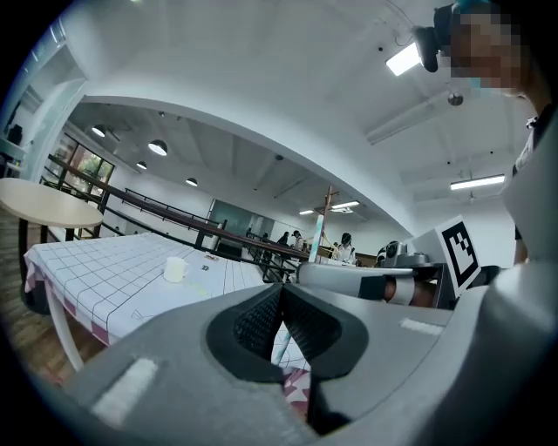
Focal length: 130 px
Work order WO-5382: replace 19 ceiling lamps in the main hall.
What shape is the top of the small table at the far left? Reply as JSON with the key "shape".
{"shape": "round"}
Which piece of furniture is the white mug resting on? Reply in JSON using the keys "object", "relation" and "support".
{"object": "white mug", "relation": "on", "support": "table with a checked tablecloth"}
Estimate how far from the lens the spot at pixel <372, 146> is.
2.19 m
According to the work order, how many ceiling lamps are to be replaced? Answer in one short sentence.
The work order calls for 19 ceiling lamps to be replaced.
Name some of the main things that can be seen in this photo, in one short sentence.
The photo shows a white mug, tables, a checked tablecloth, a black-and-white marker, railings, ceiling lights and some people in the background.
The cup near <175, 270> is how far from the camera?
0.44 m
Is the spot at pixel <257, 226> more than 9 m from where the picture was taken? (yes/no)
no
